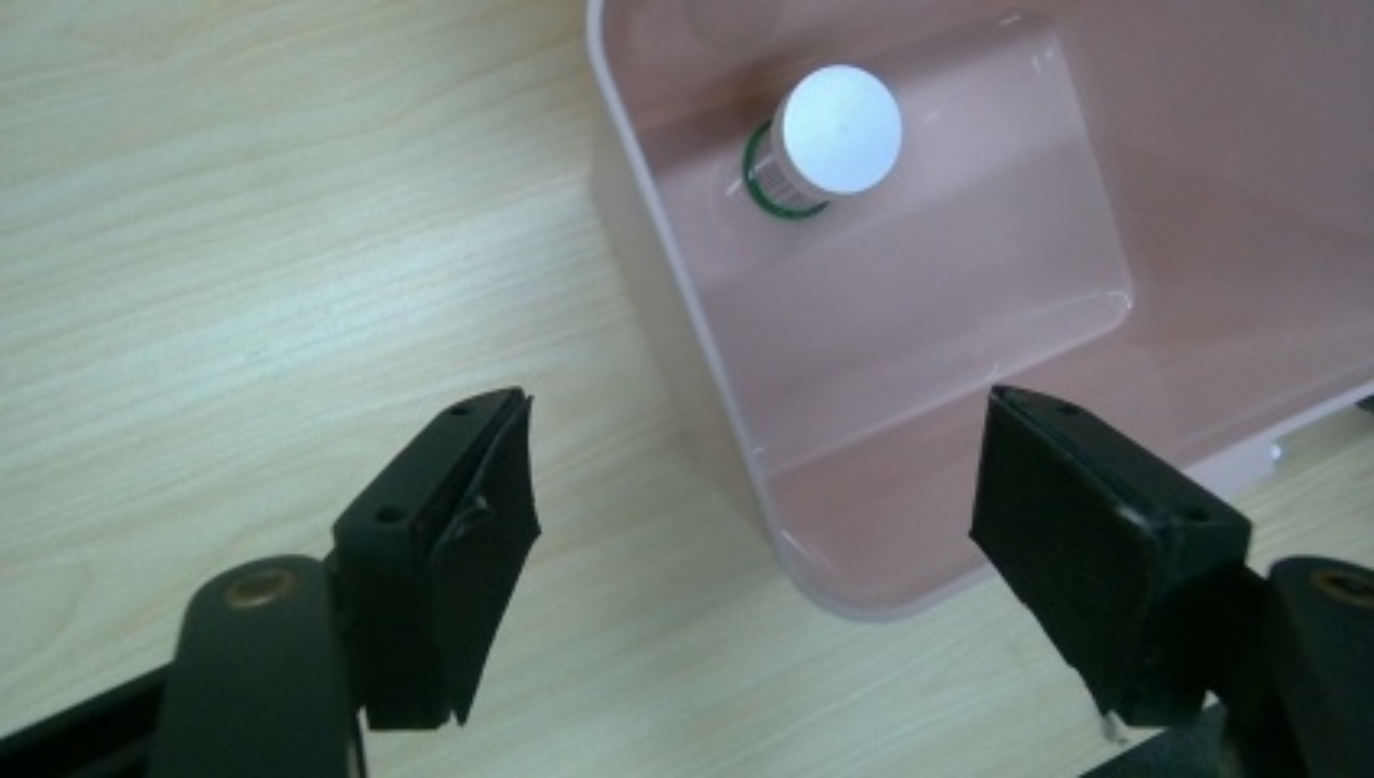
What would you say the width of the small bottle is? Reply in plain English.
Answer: The span of the small bottle from edge to edge is 3.7 centimeters.
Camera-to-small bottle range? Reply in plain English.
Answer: The small bottle appears at a camera distance of 22.1 centimeters.
